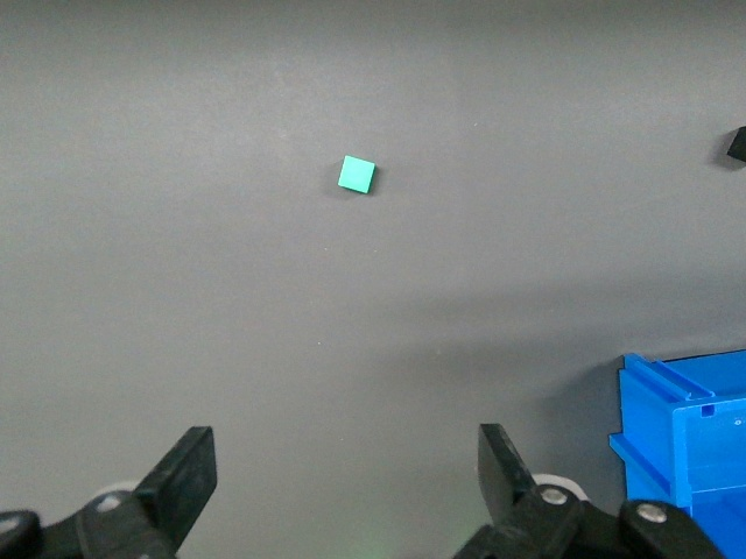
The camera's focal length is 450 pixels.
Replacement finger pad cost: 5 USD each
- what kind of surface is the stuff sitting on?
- plain grey flat surface
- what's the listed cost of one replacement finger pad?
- 5 USD
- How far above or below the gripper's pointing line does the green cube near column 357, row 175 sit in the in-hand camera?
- 6.3 inches up.
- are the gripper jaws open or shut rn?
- The gripper jaws are open.
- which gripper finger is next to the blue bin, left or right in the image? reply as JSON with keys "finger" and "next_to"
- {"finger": "right", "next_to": "blue bin"}
